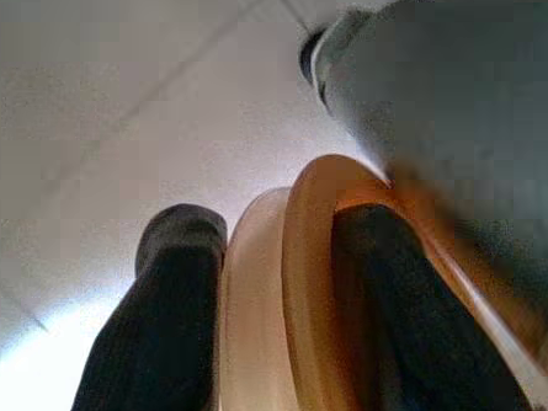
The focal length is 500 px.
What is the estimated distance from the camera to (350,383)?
0.231 feet

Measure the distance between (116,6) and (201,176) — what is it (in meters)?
0.224

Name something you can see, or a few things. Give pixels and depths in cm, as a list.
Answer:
- orange-rimmed lid [306, 311]: 7.5 cm

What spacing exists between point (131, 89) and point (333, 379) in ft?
1.938

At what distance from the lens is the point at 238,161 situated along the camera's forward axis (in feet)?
2.049

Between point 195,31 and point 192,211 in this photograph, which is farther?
point 195,31

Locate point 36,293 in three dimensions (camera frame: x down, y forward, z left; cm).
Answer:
(12.7, 70.7, 34.2)

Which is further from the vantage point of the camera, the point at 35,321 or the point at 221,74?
the point at 35,321

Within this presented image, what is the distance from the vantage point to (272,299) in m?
0.079

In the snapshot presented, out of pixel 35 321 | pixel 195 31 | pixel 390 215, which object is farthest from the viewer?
pixel 35 321

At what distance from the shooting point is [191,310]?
0.207 feet

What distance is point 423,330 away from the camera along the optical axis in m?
0.063

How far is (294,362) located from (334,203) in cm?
3.6

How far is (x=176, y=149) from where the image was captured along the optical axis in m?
0.624

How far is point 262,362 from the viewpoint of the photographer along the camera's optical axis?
0.245 ft

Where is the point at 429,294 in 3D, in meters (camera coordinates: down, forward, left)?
(0.012, 0.068, -0.020)

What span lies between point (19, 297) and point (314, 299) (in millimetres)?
747

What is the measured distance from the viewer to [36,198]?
661 mm
